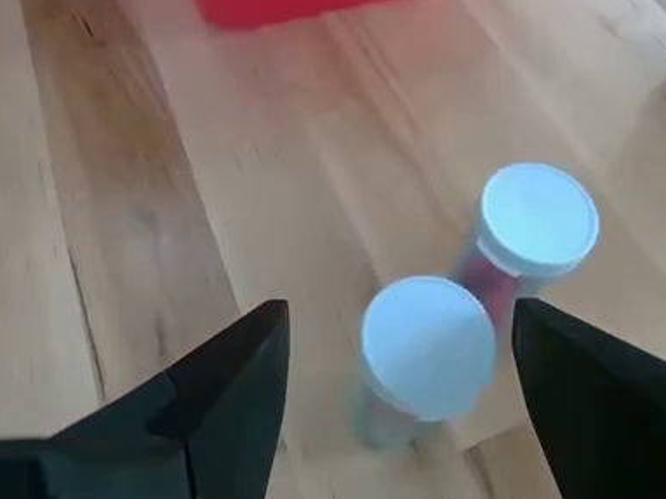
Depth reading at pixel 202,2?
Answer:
21.7 cm
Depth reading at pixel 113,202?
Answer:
18.8 cm
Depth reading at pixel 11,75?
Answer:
21.2 cm
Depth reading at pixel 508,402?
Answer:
16.2 cm
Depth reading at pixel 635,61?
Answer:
22.9 cm
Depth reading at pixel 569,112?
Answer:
21.4 cm
